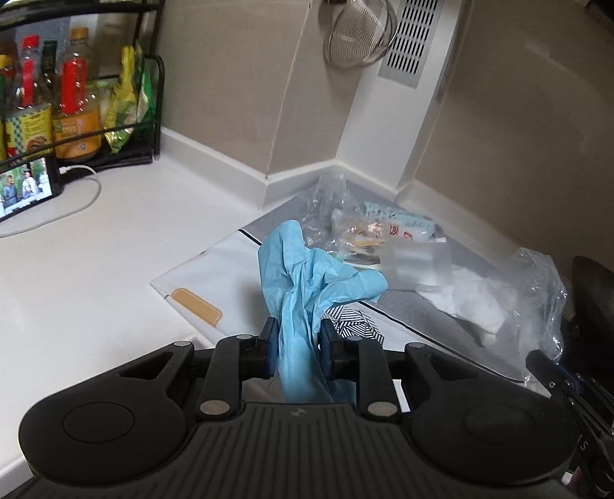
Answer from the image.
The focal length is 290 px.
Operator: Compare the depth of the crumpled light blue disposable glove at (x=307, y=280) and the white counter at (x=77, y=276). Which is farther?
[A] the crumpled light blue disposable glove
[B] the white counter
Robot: B
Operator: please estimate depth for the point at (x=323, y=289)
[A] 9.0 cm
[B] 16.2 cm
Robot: B
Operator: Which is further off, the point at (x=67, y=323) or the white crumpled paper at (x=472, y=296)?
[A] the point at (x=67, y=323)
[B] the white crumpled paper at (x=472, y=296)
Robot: B
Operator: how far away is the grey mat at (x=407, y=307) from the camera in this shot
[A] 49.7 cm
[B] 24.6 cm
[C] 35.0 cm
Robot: C
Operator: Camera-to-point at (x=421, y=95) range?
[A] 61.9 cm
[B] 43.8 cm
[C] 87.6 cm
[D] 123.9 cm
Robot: B
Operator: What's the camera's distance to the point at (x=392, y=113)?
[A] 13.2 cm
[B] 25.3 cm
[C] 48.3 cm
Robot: C
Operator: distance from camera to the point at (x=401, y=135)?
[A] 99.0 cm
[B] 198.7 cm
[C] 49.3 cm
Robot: C
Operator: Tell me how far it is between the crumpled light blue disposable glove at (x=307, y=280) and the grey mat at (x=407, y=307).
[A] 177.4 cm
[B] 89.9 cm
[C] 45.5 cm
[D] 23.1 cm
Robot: D
